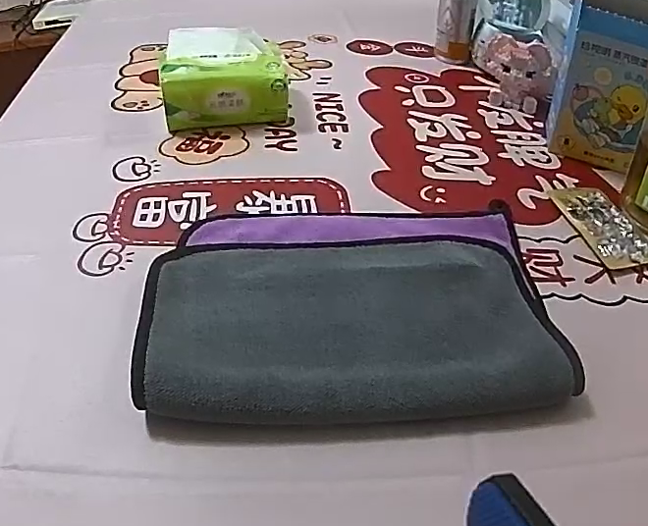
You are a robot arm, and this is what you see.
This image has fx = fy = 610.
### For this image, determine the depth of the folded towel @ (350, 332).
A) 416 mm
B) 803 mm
A

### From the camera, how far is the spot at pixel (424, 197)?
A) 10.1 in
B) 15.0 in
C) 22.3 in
C

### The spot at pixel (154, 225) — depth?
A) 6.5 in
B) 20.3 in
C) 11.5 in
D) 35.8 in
B

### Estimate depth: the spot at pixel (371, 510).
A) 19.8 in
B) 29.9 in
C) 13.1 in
C

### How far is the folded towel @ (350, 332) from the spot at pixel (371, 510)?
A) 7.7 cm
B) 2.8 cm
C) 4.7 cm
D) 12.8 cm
D

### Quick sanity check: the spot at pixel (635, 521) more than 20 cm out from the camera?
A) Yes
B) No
A

